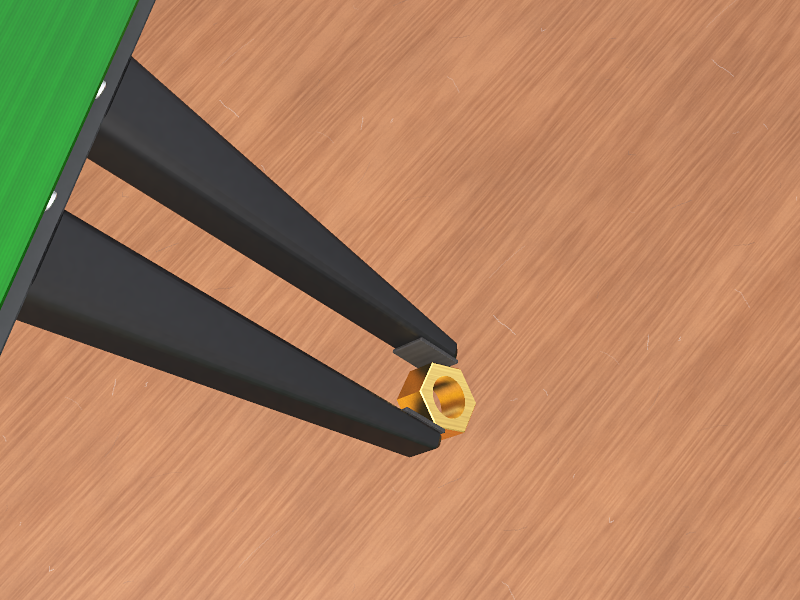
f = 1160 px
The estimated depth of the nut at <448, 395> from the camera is 34.2 centimetres.
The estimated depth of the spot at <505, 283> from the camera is 53.5 centimetres.
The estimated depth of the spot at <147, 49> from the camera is 57.6 centimetres.
